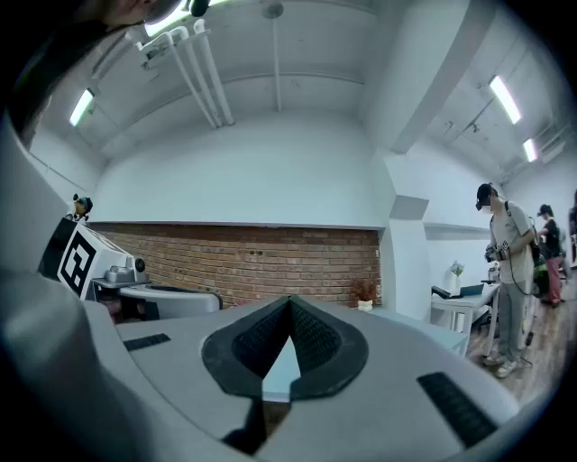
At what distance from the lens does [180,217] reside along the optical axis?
1092mm

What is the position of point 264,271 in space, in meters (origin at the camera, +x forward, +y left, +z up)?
(1.094, 0.215, -0.342)

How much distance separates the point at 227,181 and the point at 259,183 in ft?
1.043

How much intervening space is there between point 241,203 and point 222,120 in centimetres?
135.9

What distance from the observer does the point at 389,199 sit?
0.966 metres

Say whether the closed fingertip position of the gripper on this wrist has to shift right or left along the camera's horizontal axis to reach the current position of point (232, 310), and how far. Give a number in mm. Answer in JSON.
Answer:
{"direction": "left", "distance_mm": 32}

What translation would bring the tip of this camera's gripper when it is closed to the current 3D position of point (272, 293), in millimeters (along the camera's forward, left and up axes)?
(935, 137, -464)

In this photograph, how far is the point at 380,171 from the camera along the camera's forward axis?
1065 millimetres

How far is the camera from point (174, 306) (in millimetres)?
95

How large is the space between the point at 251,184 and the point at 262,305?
1.215m

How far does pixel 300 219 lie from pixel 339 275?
570 mm

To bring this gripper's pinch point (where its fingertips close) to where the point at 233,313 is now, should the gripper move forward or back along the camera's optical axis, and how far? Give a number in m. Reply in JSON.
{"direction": "back", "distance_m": 0.032}

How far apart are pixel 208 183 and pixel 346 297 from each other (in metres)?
1.638

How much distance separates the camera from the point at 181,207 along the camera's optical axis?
1.125 meters

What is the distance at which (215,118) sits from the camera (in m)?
1.334

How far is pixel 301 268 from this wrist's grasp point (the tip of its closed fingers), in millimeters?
1031

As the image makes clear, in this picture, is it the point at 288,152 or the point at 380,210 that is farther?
the point at 288,152

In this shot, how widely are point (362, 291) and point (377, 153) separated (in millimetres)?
1235

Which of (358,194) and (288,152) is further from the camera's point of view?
(288,152)

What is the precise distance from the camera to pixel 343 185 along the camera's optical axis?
1.156 meters

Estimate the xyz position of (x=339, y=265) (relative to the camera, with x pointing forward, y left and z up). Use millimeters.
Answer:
(1097, -415, -303)

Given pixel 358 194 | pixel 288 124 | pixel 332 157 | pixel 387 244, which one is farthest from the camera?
pixel 288 124

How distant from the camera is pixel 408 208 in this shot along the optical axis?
0.941 m

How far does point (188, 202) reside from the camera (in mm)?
1135

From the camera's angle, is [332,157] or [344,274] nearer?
[344,274]

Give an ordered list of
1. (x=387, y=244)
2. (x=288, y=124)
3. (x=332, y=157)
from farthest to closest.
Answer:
(x=288, y=124), (x=332, y=157), (x=387, y=244)

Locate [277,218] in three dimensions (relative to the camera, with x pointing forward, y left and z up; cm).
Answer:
(107.1, 10.5, 8.9)
